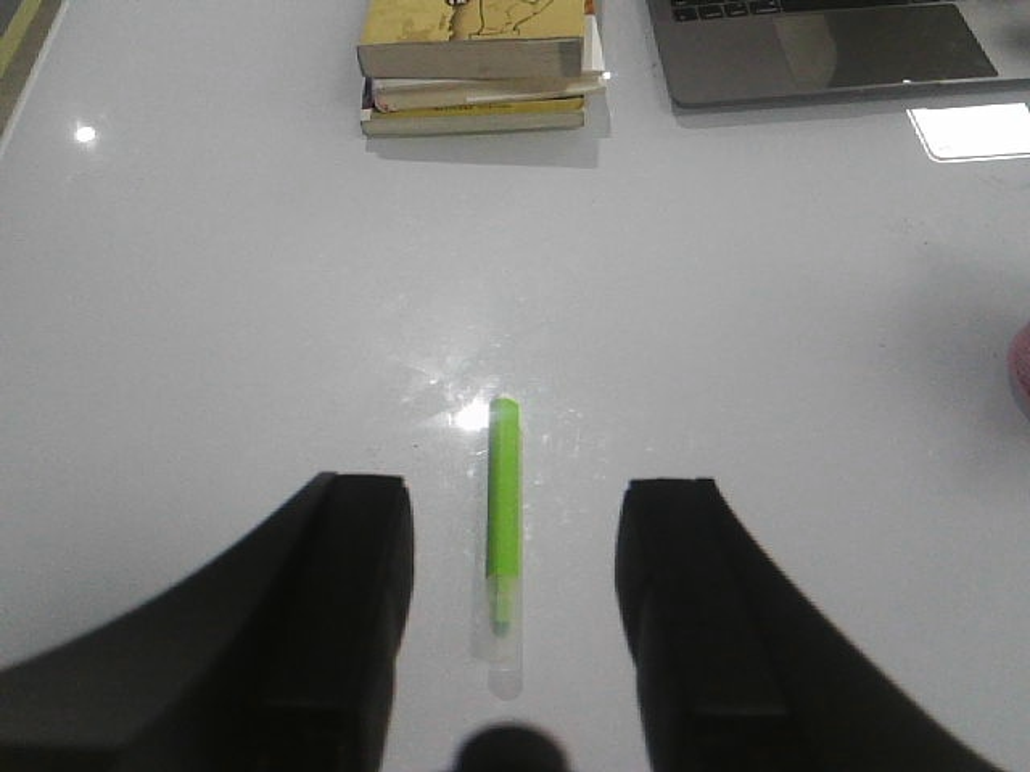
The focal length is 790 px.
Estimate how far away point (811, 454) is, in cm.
39.9
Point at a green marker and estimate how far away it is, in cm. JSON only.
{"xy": [506, 435], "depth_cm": 39.7}
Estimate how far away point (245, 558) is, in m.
0.089
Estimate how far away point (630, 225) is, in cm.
49.3
